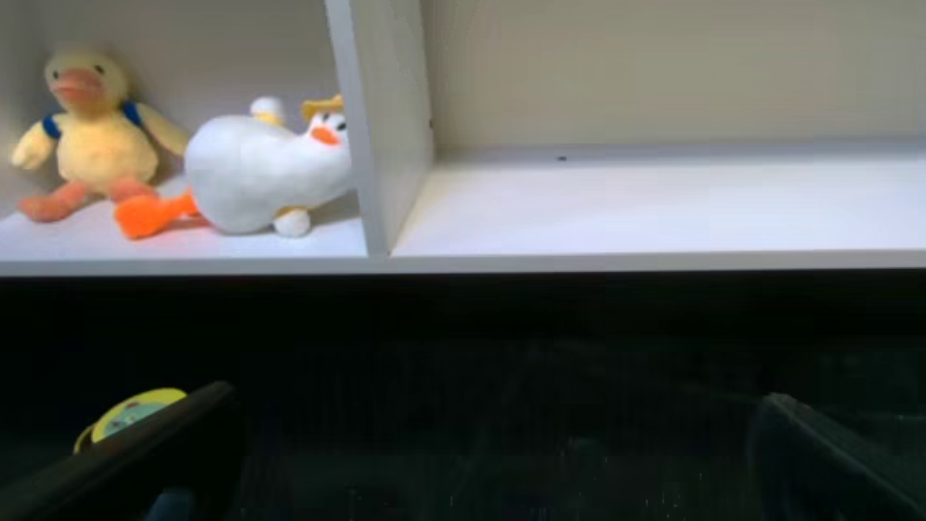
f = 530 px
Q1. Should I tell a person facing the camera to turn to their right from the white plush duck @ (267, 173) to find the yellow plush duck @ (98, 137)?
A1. Yes.

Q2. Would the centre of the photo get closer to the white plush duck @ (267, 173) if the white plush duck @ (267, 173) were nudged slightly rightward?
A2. Yes.

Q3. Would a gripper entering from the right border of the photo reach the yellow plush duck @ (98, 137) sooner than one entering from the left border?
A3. No.

